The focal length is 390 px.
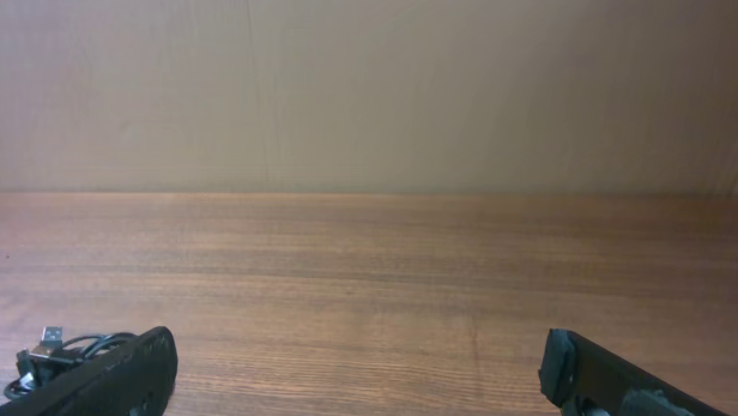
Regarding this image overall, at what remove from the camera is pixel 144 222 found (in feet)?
1.844

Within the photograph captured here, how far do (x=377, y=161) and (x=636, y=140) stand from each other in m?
0.387

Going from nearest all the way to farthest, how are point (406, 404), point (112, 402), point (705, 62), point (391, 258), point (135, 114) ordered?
point (112, 402) → point (406, 404) → point (391, 258) → point (705, 62) → point (135, 114)

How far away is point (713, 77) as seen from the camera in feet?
1.734

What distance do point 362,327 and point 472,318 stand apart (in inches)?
4.09

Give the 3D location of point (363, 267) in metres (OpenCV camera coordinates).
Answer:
(-0.006, 0.068, 0.446)

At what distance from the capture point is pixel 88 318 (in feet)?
1.243

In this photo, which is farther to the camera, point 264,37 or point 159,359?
point 264,37

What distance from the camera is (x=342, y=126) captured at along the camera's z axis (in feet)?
1.966

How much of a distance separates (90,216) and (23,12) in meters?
0.310

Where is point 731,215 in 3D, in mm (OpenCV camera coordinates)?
(492, 10, 528)

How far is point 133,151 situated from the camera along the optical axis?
64.6 cm

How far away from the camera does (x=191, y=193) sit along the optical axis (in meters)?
0.652

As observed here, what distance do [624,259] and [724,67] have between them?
0.320 meters

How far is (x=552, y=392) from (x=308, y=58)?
547 mm

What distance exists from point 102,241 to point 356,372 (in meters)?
0.411

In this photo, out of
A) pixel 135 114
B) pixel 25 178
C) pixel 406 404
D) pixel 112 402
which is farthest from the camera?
pixel 25 178

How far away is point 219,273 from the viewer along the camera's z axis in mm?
442

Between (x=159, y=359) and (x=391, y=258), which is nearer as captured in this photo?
(x=159, y=359)

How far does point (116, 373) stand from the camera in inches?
2.82

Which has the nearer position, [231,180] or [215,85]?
[215,85]

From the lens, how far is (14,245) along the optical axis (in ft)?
1.690

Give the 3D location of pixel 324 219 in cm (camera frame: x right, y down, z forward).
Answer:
(-6.4, 1.7, 55.3)
